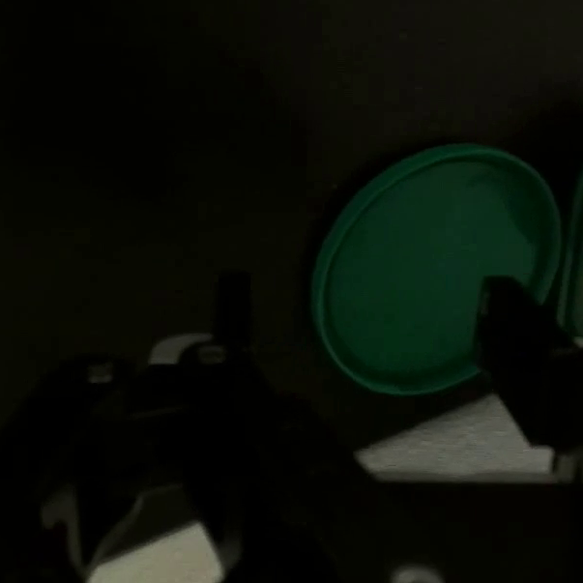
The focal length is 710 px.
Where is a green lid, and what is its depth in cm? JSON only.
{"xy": [450, 222], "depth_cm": 21.6}
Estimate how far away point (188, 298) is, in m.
0.203
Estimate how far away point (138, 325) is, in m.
0.202
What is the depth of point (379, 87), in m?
0.193
